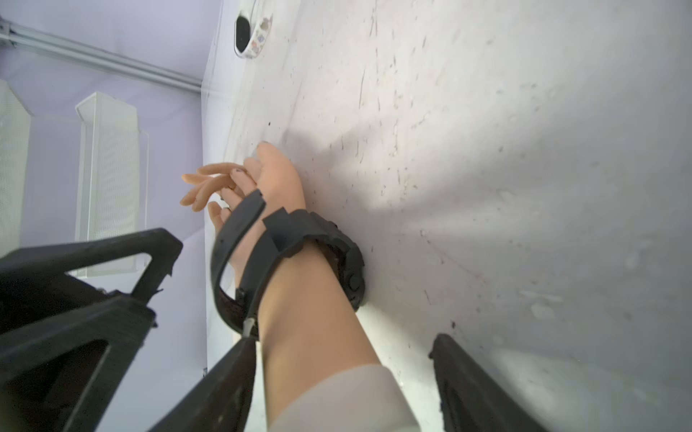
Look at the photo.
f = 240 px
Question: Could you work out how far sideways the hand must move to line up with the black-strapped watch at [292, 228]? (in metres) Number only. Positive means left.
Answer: 0.027

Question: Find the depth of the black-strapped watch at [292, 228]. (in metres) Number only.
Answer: 0.128

